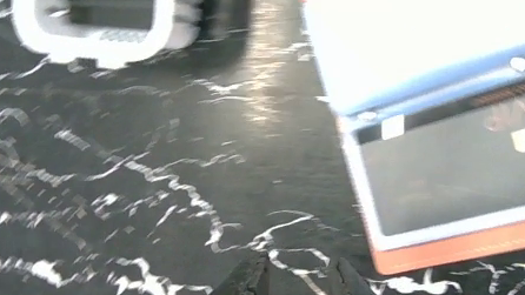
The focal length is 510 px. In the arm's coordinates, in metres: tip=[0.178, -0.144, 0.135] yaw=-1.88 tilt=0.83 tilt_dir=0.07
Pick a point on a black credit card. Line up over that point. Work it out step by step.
Black credit card: pixel (463, 158)
Going straight down, the gripper lands at: (380, 216)
Gap right in the picture ≈ 0.038 m
Gap up in the picture ≈ 0.029 m
Picture right, in the arm's axes = (cos(yaw), sin(yaw)) = (cos(-1.88), sin(-1.88)) = (-0.304, -0.953)
Picture up, in the arm's axes = (-sin(yaw), cos(yaw)) = (0.953, -0.304)
Move = gap right * picture right + gap up * picture up = 0.038 * (-0.304, -0.953) + 0.029 * (0.953, -0.304) = (0.016, -0.045) m
New position = tip + move = (0.178, -0.144) + (0.016, -0.045) = (0.194, -0.189) m
Length of the move = sqrt(0.016^2 + (-0.045)^2) = 0.048 m
Lined up already (within 0.02 m)? 0.048 >= 0.02, so no
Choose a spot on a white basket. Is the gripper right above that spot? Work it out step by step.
White basket: pixel (115, 46)
Going straight down, the gripper lands at: (380, 216)
Gap right in the picture ≈ -0.133 m
Gap up in the picture ≈ 0.085 m
Picture right, in the arm's axes = (cos(yaw), sin(yaw)) = (cos(-1.88), sin(-1.88)) = (-0.304, -0.953)
Picture up, in the arm's axes = (-sin(yaw), cos(yaw)) = (0.953, -0.304)
Move = gap right * picture right + gap up * picture up = -0.133 * (-0.304, -0.953) + 0.085 * (0.953, -0.304) = (0.121, 0.101) m
New position = tip + move = (0.178, -0.144) + (0.121, 0.101) = (0.299, -0.043) m
Length of the move = sqrt(0.121^2 + 0.101^2) = 0.158 m
Lined up (within 0.02 m)? 0.158 >= 0.02, so no
